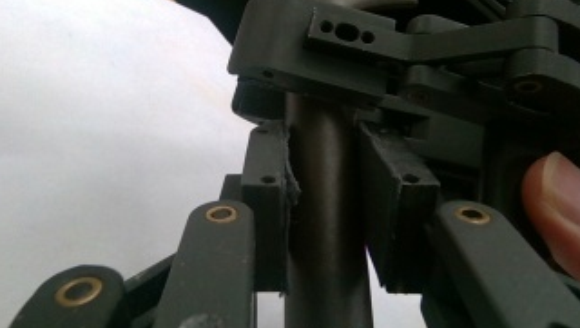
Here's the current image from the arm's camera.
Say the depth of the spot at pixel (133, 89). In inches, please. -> Depth: 9.8 in.
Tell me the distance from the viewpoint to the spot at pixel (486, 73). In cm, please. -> The depth is 8.8 cm.
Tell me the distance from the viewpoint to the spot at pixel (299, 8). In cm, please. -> Roughly 9.7 cm.
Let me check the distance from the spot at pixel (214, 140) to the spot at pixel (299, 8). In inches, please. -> I get 7.5 in.
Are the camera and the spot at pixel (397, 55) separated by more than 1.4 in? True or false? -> true
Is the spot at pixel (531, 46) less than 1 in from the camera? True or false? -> false
